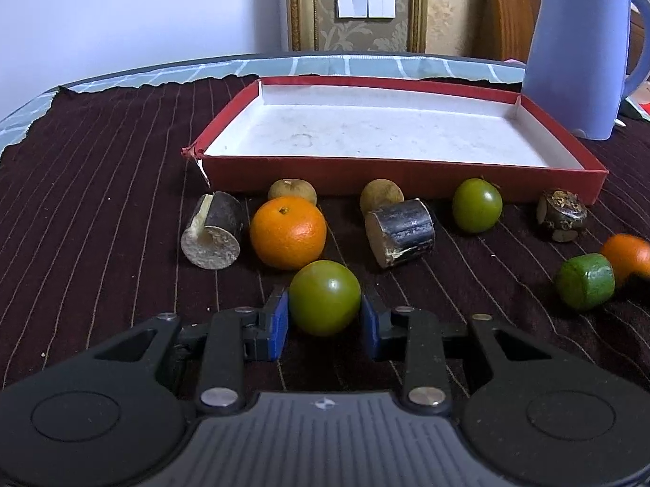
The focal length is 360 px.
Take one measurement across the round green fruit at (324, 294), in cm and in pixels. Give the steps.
Actual span: about 3.2 cm
Edge pixels: (324, 260), (324, 337)
Span in the image = 337 - 260 = 77 px
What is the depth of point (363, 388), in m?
0.135
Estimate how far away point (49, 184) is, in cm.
27.8
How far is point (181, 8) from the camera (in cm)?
80.3
